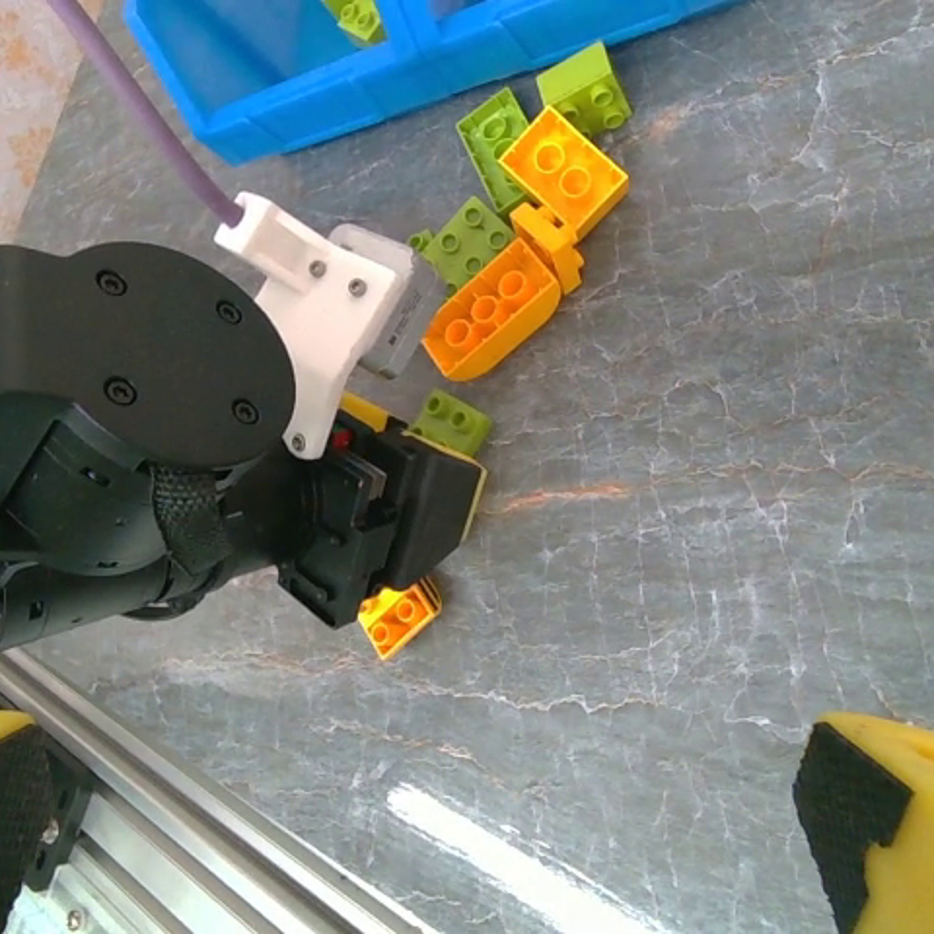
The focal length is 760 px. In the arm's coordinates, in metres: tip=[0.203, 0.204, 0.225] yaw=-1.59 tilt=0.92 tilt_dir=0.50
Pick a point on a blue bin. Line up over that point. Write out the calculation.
Blue bin: at (248, 106)
Spot straight below the gripper: (751, 719)
Gap right in the picture ≈ -0.206 m
Gap up in the picture ≈ 0.315 m
Picture right, in the arm's axes = (cos(yaw), sin(yaw)) = (cos(-1.59), sin(-1.59)) = (-0.019, -1.000)
Picture up, in the arm's axes = (-sin(yaw), cos(yaw)) = (1.000, -0.019)
Move = gap right * picture right + gap up * picture up = -0.206 * (-0.019, -1.000) + 0.315 * (1.000, -0.019) = (0.319, 0.200) m
New position = tip + move = (0.203, 0.204) + (0.319, 0.200) = (0.522, 0.404) m
Distance to move = sqrt(0.319^2 + 0.200^2) = 0.377 m
Lined up already (within 0.02 m)? 0.377 >= 0.02, so no
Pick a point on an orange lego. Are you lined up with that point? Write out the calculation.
Orange lego: at (551, 160)
Spot straight below the gripper: (751, 719)
Gap right in the picture ≈ -0.046 m
Gap up in the picture ≈ 0.229 m
Picture right, in the arm's axes = (cos(yaw), sin(yaw)) = (cos(-1.59), sin(-1.59)) = (-0.019, -1.000)
Picture up, in the arm's axes = (-sin(yaw), cos(yaw)) = (1.000, -0.019)
Move = gap right * picture right + gap up * picture up = -0.046 * (-0.019, -1.000) + 0.229 * (1.000, -0.019) = (0.230, 0.042) m
New position = tip + move = (0.203, 0.204) + (0.230, 0.042) = (0.433, 0.246) m
Distance to move = sqrt(0.230^2 + 0.042^2) = 0.234 m
Lined up (within 0.02 m)? 0.234 >= 0.02, so no
